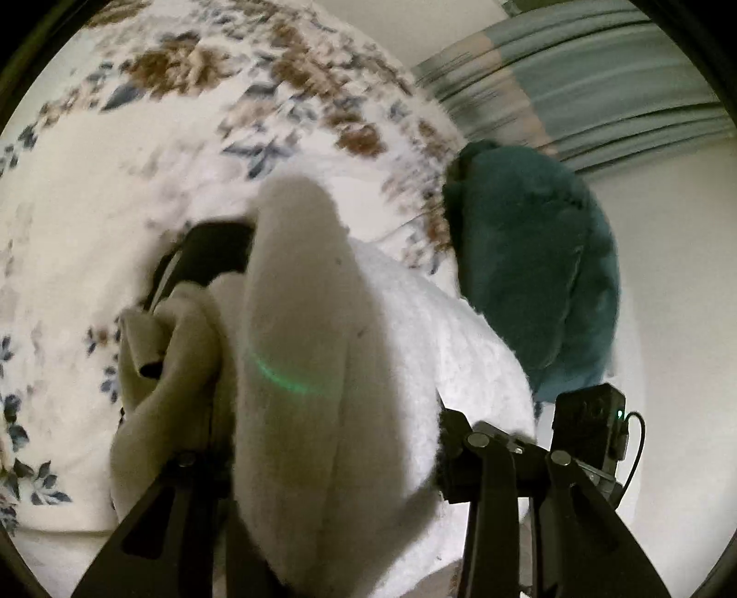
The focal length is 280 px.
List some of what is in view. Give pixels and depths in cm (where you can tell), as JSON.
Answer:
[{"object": "white knitted garment", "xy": [323, 368], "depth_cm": 8.2}, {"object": "floral bedsheet", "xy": [138, 161]}, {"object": "dark teal garment", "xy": [539, 276], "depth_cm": 52.9}, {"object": "cream cloth", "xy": [161, 368], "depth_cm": 8.9}]

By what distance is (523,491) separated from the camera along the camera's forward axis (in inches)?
2.72

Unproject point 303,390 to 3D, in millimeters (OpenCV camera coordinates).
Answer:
(-20, 22, 78)

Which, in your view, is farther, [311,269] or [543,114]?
[543,114]

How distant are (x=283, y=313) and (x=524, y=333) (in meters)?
0.59

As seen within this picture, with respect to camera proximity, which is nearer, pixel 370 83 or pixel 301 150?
pixel 301 150

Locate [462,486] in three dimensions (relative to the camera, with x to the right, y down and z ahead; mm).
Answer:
(28, 53, 71)

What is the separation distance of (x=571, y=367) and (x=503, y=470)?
843 mm

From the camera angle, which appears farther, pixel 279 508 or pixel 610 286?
pixel 610 286

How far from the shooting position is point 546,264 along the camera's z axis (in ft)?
1.74

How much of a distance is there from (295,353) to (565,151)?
1.44 meters

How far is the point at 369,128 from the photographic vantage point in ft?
1.48

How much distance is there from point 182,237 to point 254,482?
233 mm

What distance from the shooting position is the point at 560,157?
3.064 feet

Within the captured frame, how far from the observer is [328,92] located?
0.39m

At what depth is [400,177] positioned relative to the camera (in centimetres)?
48.4

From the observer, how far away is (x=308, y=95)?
360mm

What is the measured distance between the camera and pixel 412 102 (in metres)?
0.61
